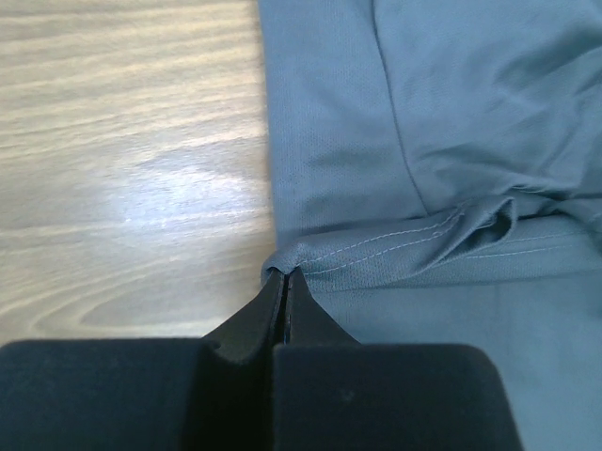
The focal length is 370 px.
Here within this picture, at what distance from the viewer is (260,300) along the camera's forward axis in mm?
106

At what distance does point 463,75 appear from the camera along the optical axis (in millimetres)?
184

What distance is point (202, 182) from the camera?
19.0 centimetres

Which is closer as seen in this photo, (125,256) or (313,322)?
(313,322)

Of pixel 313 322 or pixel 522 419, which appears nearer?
pixel 313 322

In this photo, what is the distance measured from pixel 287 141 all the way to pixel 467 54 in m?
0.100

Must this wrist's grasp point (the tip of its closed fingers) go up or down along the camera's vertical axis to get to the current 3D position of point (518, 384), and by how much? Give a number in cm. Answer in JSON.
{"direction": "down", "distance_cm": 7.0}

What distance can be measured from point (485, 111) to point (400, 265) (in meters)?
0.090

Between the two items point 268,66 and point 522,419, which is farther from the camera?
point 522,419

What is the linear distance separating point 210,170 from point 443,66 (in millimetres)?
129

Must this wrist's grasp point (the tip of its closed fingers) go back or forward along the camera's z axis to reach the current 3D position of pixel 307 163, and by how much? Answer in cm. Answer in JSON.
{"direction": "forward", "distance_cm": 3.3}

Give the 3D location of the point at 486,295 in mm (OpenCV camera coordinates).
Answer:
(101, 36, 202)

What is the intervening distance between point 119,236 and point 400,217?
146 mm

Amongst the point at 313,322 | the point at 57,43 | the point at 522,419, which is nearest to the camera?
the point at 313,322

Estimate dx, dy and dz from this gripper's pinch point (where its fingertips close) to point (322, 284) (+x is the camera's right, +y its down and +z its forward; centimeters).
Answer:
(1.5, 0.8, 3.1)

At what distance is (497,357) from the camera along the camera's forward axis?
0.668 ft

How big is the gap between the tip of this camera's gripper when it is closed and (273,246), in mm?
50

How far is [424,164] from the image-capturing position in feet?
0.613

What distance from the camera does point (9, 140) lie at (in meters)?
0.181

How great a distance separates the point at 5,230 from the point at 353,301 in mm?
183

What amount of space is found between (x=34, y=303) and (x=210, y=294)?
0.302 ft

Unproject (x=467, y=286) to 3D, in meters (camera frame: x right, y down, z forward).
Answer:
(0.090, 0.031, 0.201)

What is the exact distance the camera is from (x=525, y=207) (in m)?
0.193

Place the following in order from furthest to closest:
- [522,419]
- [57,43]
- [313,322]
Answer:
1. [522,419]
2. [57,43]
3. [313,322]

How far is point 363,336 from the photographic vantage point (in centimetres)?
19.5

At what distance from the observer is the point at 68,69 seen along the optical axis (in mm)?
179

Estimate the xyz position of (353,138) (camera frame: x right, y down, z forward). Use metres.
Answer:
(0.025, -0.045, 0.183)
